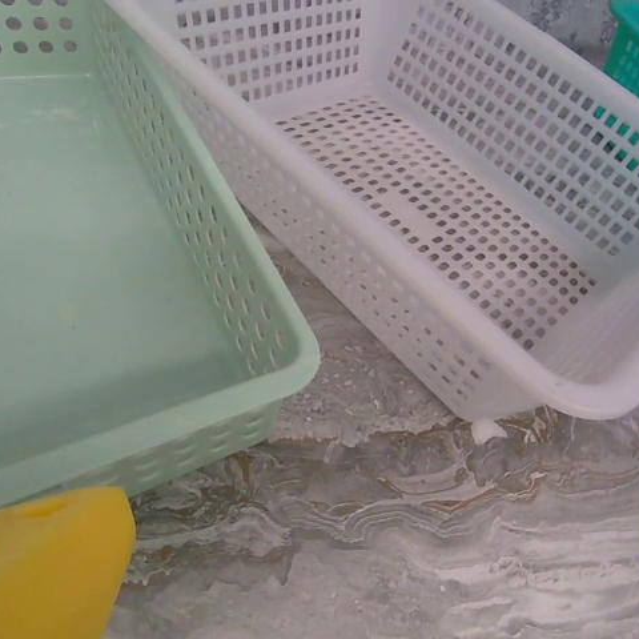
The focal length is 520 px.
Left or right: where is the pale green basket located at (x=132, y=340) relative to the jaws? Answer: Hmm, left.
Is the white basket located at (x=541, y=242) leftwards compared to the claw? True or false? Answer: false
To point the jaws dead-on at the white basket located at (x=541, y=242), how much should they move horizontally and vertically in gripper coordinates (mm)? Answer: Shift 115 millimeters right and 47 millimeters down.
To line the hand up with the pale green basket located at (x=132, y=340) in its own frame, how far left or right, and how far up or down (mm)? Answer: Move 131 millimeters left and 52 millimeters down.
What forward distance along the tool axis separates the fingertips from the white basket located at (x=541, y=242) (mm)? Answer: About 317 millimeters.
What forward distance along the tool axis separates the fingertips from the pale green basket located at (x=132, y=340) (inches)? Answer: 6.5 inches from the fingertips.
